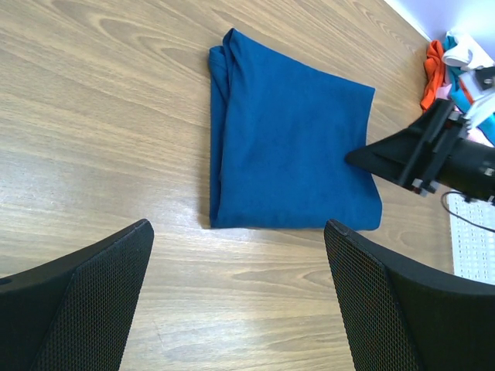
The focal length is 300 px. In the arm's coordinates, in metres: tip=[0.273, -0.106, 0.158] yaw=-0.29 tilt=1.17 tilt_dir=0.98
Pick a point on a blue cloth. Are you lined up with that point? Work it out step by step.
Blue cloth: at (288, 120)
Going straight down, the gripper lands at: (149, 238)
Gap right in the picture ~ 0.149 m
Gap up in the picture ~ 0.140 m
Picture right, in the arm's axes = (cos(yaw), sin(yaw)) = (cos(-0.29), sin(-0.29)) = (0.958, -0.286)
Picture up, in the arm's axes = (-sin(yaw), cos(yaw)) = (0.286, 0.958)
Move = gap right * picture right + gap up * picture up = 0.149 * (0.958, -0.286) + 0.140 * (0.286, 0.958) = (0.183, 0.092) m
Goal = tip + move = (0.273, -0.106) + (0.183, 0.092) = (0.456, -0.014) m
Length of the move = sqrt(0.183**2 + 0.092**2) = 0.205 m
Lined up (within 0.02 m)? 0.205 >= 0.02, so no
